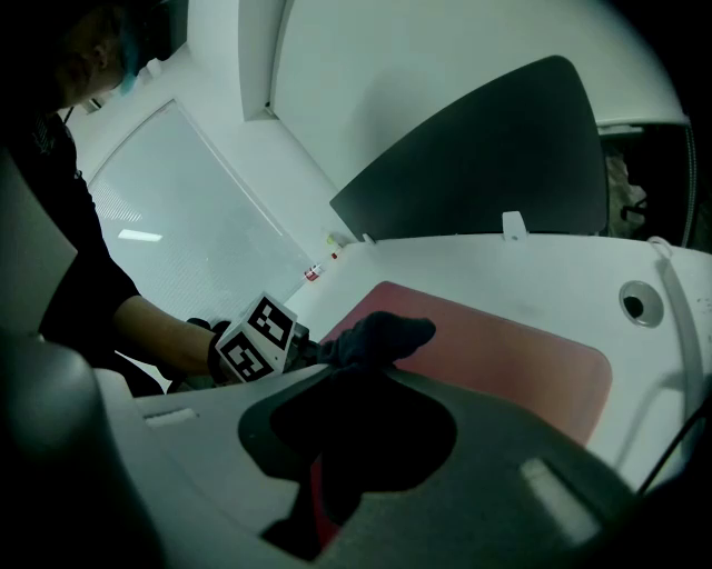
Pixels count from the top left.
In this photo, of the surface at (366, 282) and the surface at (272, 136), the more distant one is the surface at (272, 136).
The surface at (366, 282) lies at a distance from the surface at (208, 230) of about 92.4 centimetres.
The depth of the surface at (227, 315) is 82.8 centimetres.
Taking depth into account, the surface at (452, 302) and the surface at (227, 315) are 108.1 centimetres apart.
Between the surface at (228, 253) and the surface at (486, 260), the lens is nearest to the surface at (486, 260).
